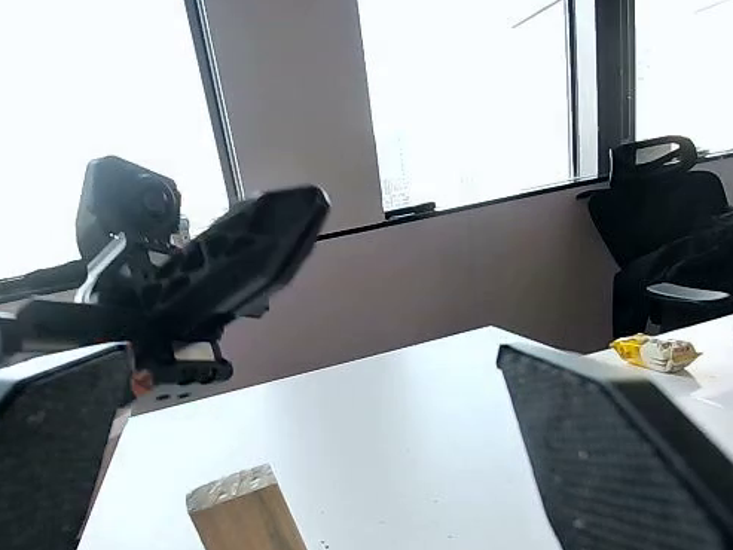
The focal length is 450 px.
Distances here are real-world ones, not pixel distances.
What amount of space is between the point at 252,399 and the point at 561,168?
5.353 feet

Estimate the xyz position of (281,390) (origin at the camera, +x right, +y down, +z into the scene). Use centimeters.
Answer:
(-16.0, 21.6, 81.7)

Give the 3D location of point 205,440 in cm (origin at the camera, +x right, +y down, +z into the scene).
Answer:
(-25.2, 26.0, 66.5)

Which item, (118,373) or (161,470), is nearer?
(118,373)

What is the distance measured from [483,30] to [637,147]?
674 millimetres

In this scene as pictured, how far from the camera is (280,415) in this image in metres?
0.71

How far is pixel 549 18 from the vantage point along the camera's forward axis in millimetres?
1863

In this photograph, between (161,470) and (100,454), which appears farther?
(161,470)

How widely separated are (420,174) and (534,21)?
70.4cm

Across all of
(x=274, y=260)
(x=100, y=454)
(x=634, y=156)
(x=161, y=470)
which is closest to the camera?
(x=100, y=454)

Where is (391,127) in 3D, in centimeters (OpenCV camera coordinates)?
(8.3, -51.6, 168.4)

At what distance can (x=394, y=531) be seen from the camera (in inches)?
16.85

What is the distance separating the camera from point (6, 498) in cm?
5.6

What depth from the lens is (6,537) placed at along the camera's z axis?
0.06 m

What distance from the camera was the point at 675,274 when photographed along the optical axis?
1458 millimetres

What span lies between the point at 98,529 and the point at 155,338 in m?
0.48

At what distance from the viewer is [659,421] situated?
6.3 cm

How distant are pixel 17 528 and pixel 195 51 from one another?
1628 millimetres

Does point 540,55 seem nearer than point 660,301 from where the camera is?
No

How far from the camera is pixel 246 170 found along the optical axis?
57.23 inches

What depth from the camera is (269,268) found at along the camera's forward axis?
15.3 cm

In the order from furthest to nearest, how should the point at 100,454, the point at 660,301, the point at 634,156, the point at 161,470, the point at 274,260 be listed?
1. the point at 634,156
2. the point at 660,301
3. the point at 161,470
4. the point at 274,260
5. the point at 100,454

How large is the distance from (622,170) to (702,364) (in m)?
1.17
